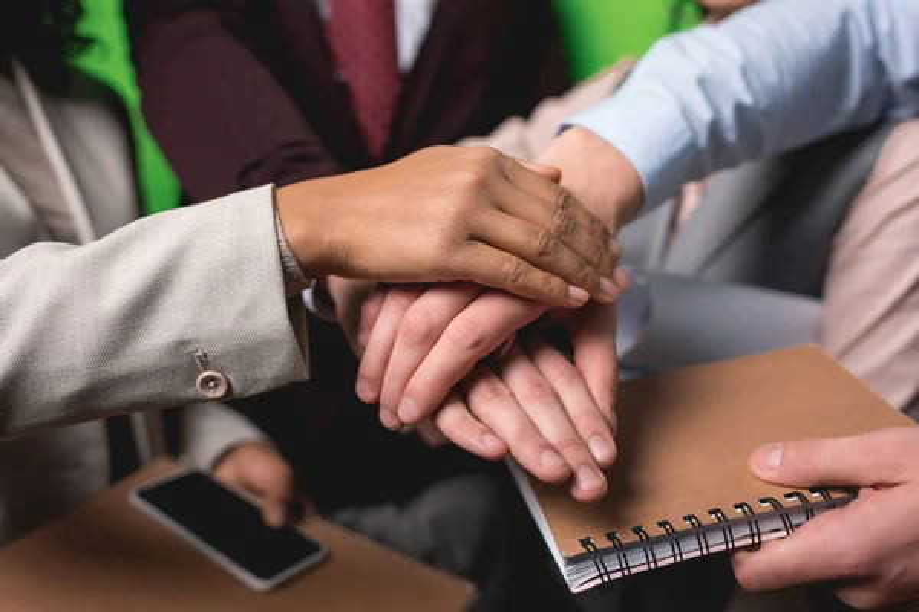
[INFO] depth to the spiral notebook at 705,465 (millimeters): 628
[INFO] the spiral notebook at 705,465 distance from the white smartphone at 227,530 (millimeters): 308
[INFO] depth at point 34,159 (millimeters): 811
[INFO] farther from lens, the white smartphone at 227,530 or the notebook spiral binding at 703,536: white smartphone
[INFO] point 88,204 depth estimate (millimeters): 823
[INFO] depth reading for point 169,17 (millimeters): 921
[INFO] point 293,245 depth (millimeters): 618
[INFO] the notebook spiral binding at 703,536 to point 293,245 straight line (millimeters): 249
